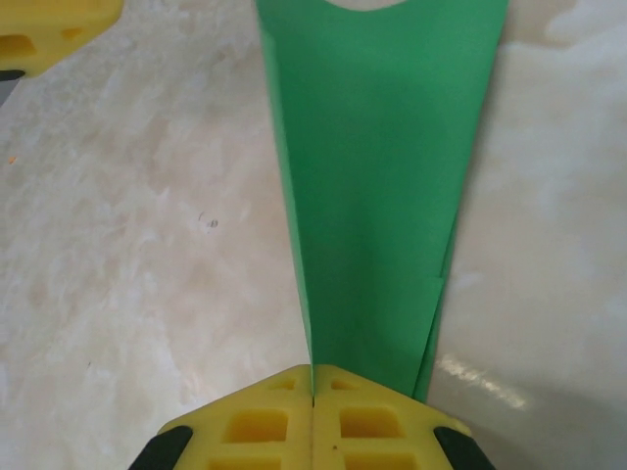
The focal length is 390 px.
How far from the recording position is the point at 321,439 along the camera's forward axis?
0.196 ft

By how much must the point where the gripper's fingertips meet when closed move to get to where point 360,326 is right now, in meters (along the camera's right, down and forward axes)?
(0.012, -0.012, 0.011)

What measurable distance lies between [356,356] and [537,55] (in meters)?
0.104

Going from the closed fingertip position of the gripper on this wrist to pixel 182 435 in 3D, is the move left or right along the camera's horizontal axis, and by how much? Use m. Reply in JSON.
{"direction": "left", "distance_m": 0.022}

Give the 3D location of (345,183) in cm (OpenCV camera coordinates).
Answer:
(1.0, -1.8, 12.3)

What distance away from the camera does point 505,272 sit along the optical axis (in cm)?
9.6

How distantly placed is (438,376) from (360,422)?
0.032 metres

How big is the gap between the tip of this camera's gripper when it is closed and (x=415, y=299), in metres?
0.034

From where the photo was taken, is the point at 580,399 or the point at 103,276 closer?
the point at 580,399

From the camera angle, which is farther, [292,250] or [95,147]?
[95,147]

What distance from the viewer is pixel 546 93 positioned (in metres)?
0.109

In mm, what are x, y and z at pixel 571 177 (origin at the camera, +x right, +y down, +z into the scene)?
(65, -16, 96)

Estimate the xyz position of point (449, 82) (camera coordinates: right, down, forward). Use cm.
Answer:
(4.3, -5.0, 12.1)

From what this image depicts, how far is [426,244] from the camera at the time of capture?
107 millimetres

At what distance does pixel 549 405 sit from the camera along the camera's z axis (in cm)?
8.1

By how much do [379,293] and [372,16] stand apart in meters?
0.107

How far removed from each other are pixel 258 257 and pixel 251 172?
4.0 centimetres

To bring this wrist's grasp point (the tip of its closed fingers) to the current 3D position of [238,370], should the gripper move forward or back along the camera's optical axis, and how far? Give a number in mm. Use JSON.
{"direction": "forward", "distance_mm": 30}

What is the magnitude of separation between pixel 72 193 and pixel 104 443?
0.158 m

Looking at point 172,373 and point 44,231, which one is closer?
point 172,373

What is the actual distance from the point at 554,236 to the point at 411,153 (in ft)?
0.152

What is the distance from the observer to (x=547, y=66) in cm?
11.2

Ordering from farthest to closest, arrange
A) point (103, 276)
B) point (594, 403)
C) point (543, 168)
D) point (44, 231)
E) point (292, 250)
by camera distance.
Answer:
point (44, 231), point (103, 276), point (292, 250), point (543, 168), point (594, 403)

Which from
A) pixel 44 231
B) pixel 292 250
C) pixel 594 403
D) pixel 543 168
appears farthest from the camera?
pixel 44 231

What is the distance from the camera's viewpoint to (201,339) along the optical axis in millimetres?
136

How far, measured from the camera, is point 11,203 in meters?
0.281

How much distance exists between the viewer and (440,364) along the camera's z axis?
3.72 inches
